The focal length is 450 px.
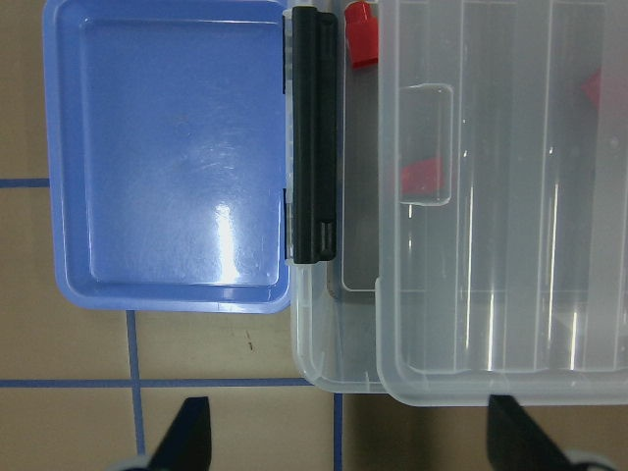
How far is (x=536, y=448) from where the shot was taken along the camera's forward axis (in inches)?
4.45

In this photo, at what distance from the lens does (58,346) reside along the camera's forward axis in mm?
527

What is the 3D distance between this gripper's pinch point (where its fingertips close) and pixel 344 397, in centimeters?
39.5

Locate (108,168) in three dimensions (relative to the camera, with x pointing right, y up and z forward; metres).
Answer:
(-0.230, 0.073, 0.498)

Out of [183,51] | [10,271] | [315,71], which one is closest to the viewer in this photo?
[315,71]

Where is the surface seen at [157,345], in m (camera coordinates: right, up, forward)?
(-0.186, -0.128, 0.525)

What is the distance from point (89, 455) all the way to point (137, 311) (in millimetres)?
195

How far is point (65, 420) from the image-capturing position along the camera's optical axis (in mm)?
540

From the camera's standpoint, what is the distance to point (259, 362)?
20.77 inches

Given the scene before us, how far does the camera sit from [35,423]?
0.54 meters

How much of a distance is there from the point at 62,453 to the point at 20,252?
249 millimetres

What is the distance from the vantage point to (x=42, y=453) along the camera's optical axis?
546mm

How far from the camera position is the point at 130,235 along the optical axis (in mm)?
507

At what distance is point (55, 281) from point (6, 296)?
0.274 feet

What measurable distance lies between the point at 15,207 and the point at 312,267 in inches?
14.87

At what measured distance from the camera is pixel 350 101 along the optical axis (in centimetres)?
48.1

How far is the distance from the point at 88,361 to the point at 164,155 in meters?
0.26

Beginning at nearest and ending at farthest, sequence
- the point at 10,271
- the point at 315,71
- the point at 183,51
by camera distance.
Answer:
the point at 315,71, the point at 183,51, the point at 10,271

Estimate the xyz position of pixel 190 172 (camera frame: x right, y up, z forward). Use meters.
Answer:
(-0.140, 0.069, 0.498)

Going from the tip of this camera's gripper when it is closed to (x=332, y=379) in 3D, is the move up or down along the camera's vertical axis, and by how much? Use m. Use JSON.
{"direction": "down", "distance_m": 0.053}

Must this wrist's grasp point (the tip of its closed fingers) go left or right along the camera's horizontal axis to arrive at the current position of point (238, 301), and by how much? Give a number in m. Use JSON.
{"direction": "left", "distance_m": 0.099}

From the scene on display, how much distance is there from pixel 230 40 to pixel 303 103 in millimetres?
215

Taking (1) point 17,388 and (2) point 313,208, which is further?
(1) point 17,388

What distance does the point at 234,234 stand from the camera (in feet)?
1.66

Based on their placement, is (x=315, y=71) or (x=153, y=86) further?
(x=153, y=86)

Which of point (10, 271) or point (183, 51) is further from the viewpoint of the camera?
point (10, 271)

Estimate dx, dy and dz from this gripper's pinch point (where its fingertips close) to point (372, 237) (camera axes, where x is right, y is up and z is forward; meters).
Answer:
(0.048, 0.055, 0.340)
